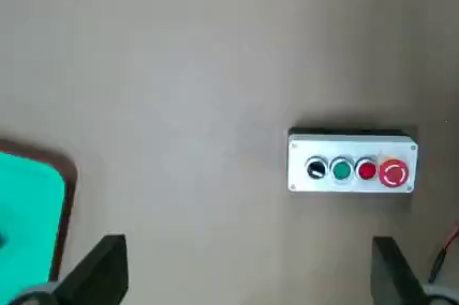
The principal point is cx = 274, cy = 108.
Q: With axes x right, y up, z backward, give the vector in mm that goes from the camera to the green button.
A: 87, -80, -544
